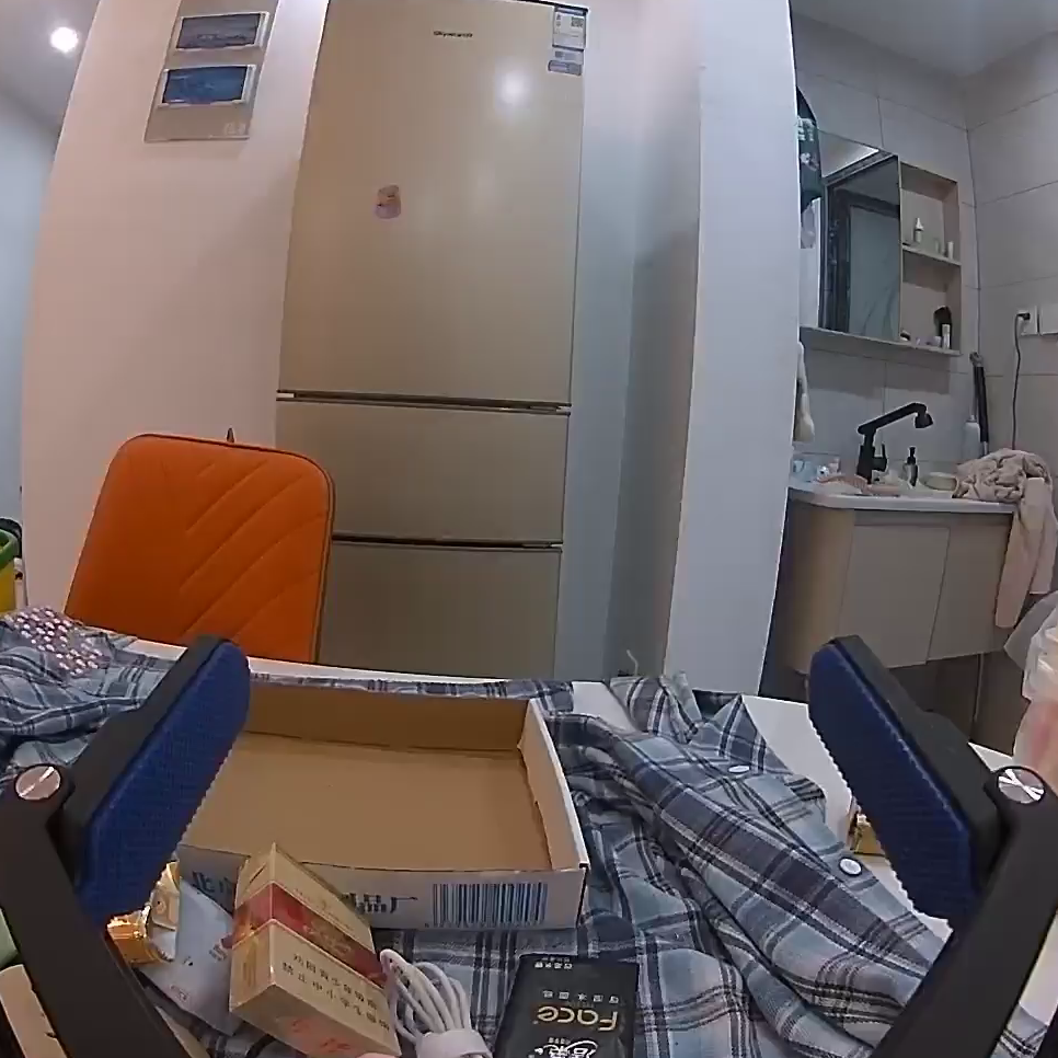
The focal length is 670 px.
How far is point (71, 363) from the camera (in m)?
1.525
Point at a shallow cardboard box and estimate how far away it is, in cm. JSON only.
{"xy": [429, 805], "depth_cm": 34.7}
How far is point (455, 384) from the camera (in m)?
1.164
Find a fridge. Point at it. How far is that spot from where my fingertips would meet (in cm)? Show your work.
Where the fingertips would meet: pixel (535, 629), depth ≈ 12.9 cm
Fridge: pixel (435, 197), depth ≈ 114.0 cm
Ahead = object depth − fingertip depth = 114.0 − 12.9 = 101.1 cm
Right of the fingertips ≈ -17.0 cm
Down from the fingertips ≈ -47.6 cm
Distance = √(ahead² + right² + down²) = √(101.1² + (-17.0)² + (-47.6)²) = 113.0 cm
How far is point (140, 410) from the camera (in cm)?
156.3
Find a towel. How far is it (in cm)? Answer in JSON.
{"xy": [1013, 479], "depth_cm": 141.9}
